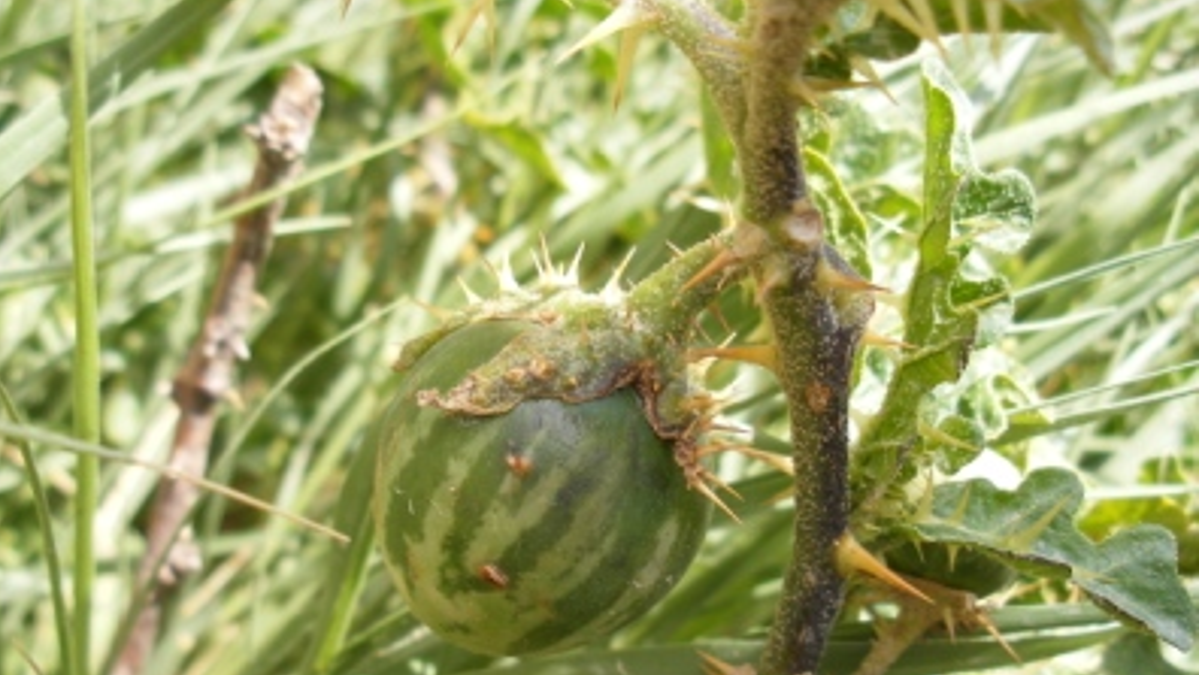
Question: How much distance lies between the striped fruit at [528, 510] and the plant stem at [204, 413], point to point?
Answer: Around 10.4 centimeters

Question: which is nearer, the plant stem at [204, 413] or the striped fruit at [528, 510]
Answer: The striped fruit

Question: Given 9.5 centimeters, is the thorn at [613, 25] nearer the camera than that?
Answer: No

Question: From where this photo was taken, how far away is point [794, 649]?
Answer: Around 19.5 centimeters

